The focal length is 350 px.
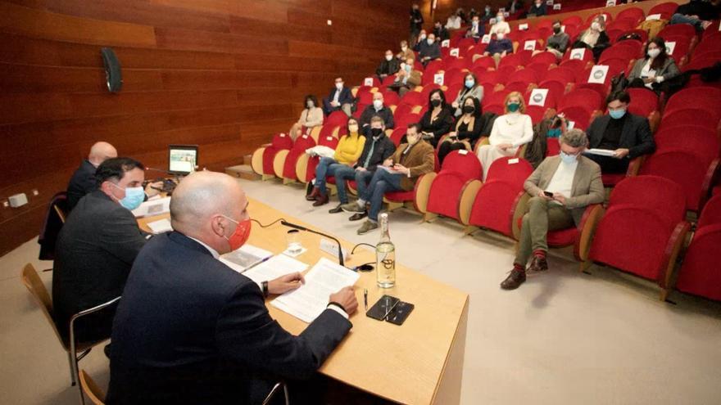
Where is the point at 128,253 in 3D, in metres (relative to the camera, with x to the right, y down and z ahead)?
(-1.13, 0.25, 1.72)

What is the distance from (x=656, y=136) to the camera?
3.60 m

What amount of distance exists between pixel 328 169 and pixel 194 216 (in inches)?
152

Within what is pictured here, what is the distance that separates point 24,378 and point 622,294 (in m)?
4.02

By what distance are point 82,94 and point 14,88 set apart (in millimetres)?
870

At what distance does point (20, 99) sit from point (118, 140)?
1289 millimetres

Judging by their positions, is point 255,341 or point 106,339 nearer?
point 255,341

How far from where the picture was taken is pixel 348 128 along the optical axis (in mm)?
5043

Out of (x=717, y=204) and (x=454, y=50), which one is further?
(x=454, y=50)

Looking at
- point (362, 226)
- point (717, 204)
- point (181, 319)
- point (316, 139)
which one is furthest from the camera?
point (316, 139)

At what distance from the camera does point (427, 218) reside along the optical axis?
164 inches

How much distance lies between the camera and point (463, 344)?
1541mm

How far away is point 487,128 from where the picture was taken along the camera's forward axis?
4.62 m

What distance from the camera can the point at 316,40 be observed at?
27.3 ft

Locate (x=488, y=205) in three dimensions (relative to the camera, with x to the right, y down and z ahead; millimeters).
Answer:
(1243, 32, 3426)

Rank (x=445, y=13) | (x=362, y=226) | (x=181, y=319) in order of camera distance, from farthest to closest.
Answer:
(x=445, y=13) > (x=362, y=226) > (x=181, y=319)

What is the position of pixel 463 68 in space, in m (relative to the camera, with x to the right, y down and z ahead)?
(2.12, -2.77, 7.29)

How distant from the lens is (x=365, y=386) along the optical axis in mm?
1051

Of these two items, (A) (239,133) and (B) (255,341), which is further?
(A) (239,133)

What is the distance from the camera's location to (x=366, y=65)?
10000 millimetres

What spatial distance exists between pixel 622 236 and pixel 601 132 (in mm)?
1505

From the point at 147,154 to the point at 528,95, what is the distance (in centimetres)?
590

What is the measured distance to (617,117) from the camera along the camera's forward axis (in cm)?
357
